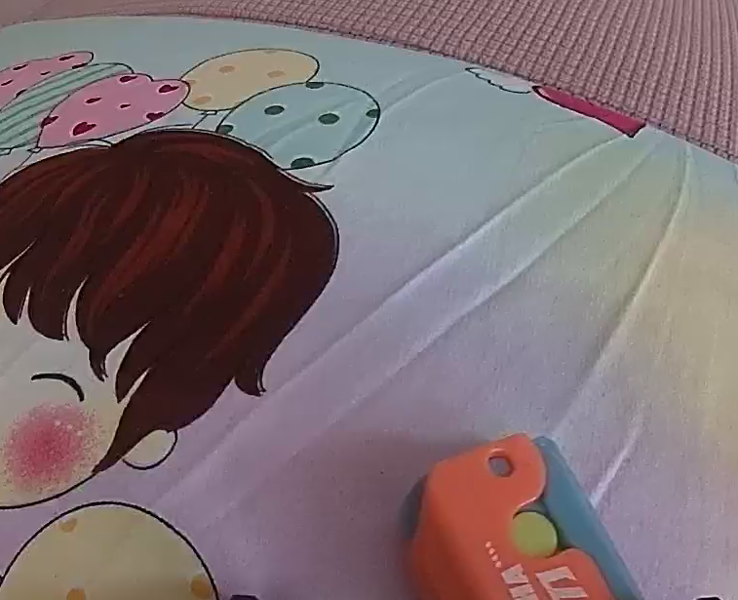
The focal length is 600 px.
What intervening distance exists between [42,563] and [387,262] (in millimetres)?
120

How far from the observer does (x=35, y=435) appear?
0.442ft

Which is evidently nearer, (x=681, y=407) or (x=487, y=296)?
(x=681, y=407)

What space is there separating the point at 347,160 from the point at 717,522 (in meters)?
0.158

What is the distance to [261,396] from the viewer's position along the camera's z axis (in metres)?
0.140

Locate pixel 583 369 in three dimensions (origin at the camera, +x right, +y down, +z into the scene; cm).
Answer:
(5.5, 1.7, 14.8)

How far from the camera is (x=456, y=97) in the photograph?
23.8 centimetres

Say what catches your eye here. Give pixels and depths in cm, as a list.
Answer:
- soft cartoon-print sheet (572,283): 16.7 cm

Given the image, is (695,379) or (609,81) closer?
(695,379)

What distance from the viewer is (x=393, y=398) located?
141mm

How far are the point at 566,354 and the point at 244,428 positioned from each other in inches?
3.30

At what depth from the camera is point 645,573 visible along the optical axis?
11.2 centimetres

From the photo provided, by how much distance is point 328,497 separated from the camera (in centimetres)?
12.5

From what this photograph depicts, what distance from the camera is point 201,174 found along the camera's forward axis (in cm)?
19.6

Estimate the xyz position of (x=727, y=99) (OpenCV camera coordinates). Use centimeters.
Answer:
(19.4, -12.8, 28.7)

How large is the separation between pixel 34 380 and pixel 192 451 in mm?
54

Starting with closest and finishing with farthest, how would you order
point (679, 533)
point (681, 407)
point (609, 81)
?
point (679, 533) → point (681, 407) → point (609, 81)

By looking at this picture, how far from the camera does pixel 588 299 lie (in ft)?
0.538
